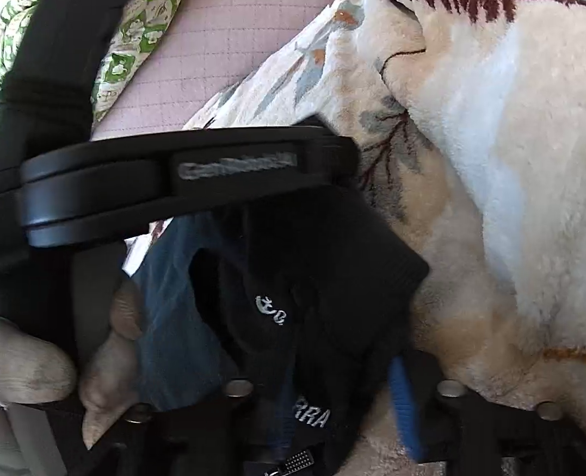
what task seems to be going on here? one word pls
Folding

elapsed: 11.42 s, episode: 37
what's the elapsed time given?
11.42 s

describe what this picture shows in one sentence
A close-up wrist or gripper view of dark clothing with white lettering lying on a fluffy cream patterned blanket, with black gripper parts in the foreground and pink and green patterned fabric at the top left.

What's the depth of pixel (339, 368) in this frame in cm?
about 10.1 centimeters

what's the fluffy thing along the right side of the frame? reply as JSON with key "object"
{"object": "blanket"}

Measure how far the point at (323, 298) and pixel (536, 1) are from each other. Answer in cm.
about 12.0 centimeters

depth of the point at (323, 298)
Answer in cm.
about 11.0 centimeters

